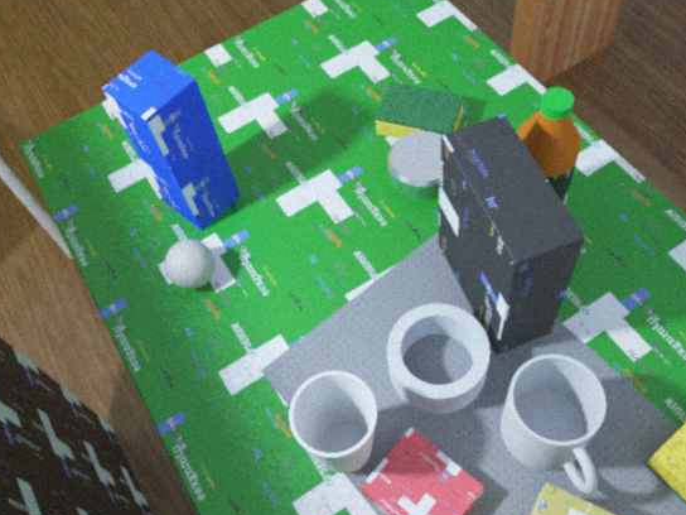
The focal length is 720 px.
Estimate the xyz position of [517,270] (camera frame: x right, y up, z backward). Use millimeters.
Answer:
(148, -11, -607)

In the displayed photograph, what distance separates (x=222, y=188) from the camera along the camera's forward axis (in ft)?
2.847

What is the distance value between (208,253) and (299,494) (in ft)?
0.928

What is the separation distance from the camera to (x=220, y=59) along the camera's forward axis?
103.2 cm

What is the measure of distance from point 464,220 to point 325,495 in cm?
30.3

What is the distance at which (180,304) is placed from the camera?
83.5 cm

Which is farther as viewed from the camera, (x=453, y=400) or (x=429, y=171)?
(x=429, y=171)

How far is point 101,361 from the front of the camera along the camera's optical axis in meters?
1.815

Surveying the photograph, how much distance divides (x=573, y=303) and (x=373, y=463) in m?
0.279

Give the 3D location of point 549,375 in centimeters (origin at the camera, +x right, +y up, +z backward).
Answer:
(20.2, -11.5, -70.1)

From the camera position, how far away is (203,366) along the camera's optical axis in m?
0.793

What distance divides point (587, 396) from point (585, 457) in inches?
2.90

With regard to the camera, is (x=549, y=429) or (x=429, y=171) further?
(x=429, y=171)

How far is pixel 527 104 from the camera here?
93.4 cm

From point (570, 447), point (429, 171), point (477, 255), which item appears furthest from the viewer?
point (429, 171)

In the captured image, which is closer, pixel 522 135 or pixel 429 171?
pixel 522 135

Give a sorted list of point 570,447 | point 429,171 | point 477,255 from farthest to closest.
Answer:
point 429,171
point 477,255
point 570,447

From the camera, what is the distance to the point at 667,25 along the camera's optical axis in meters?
2.196

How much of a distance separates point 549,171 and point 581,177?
0.167 meters

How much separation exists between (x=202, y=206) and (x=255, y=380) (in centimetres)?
22.1

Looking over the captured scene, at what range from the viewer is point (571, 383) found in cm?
69.4

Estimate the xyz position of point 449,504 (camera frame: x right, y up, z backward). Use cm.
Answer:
(9.9, -22.9, -66.9)

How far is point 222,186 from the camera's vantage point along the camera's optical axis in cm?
86.5
